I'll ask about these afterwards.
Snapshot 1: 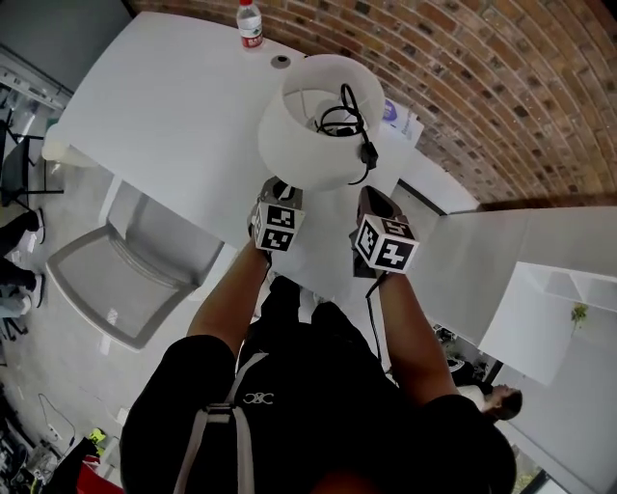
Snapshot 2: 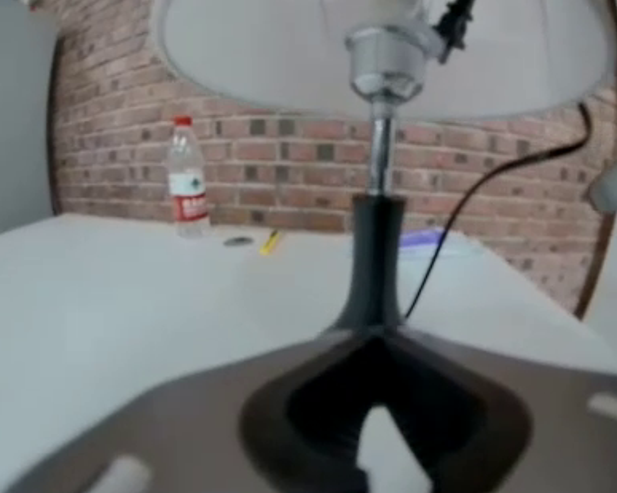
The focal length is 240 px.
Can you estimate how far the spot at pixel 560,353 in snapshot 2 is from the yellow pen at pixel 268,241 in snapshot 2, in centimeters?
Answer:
43.0 cm
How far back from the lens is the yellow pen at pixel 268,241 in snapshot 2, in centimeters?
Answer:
43.5 cm
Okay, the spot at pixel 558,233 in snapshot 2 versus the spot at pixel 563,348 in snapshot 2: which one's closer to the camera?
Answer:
The spot at pixel 563,348 in snapshot 2
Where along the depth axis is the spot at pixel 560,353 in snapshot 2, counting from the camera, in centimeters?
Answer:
13.7 cm
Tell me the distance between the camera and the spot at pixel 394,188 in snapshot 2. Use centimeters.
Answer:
54.8 cm
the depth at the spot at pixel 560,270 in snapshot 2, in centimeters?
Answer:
51.5 cm
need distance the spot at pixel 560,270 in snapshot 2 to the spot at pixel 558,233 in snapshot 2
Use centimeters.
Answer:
14.0 cm
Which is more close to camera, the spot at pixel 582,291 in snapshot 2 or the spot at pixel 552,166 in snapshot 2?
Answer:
The spot at pixel 552,166 in snapshot 2
